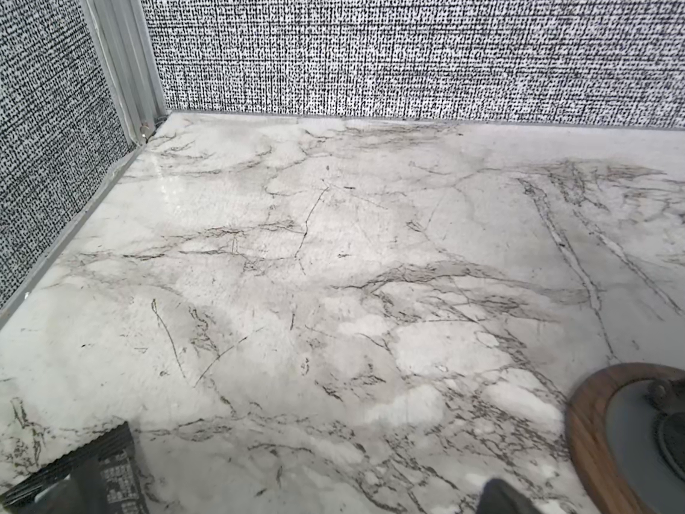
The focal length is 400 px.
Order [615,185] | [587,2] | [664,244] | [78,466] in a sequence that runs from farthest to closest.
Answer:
[587,2]
[615,185]
[664,244]
[78,466]

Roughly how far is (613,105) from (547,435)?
1.166ft

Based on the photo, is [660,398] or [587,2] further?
[587,2]

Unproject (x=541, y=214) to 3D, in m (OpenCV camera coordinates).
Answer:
(0.136, -0.028, 0.315)

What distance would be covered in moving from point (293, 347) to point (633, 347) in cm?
17.8

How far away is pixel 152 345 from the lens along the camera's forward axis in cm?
21.8

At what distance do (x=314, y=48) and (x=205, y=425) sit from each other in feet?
1.196

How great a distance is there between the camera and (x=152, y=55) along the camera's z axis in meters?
0.426

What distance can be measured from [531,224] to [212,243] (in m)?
0.223

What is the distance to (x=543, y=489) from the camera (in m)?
0.185

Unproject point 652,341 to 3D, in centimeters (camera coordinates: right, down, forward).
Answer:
(16.0, 4.3, 24.3)

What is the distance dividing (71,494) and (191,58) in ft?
1.468

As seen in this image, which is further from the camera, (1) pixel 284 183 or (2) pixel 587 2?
(2) pixel 587 2

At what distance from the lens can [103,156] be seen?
413 millimetres

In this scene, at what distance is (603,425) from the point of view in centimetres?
19.7

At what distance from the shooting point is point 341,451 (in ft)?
0.614

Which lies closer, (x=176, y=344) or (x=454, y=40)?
(x=176, y=344)

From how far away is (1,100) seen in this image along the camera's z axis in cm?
28.2

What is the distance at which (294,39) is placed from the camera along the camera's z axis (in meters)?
0.418

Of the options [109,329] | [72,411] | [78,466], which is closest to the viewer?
[78,466]

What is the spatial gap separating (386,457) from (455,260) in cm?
13.4

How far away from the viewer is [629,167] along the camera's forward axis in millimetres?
361

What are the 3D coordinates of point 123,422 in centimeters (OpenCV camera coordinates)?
(-10.4, 7.3, 17.4)
